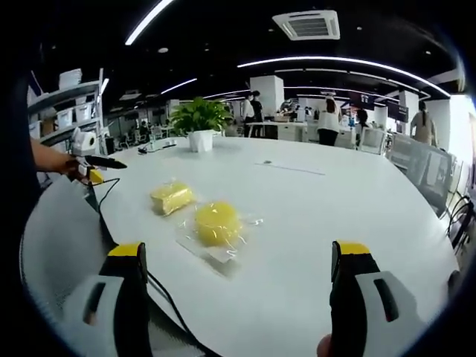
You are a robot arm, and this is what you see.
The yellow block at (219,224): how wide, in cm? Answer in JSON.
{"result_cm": 7.5}
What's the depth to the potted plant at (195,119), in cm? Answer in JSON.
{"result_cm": 79.8}
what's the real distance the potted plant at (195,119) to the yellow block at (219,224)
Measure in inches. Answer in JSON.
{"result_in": 27.8}
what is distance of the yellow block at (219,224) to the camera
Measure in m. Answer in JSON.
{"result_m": 0.245}
